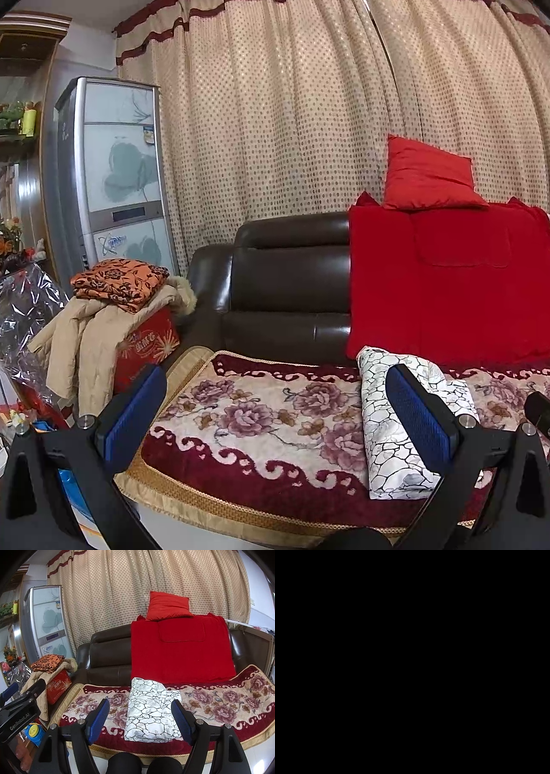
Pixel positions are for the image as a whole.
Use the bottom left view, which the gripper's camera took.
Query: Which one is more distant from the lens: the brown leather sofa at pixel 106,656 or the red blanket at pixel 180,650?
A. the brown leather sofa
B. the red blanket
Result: A
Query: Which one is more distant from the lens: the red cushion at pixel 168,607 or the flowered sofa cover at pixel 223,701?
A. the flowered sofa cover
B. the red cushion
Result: B
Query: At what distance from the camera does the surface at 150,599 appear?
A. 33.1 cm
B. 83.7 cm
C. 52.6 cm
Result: B
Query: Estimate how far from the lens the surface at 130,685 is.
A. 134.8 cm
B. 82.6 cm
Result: B
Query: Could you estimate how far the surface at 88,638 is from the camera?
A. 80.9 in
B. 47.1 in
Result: B
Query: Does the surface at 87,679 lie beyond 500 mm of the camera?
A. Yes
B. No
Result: A
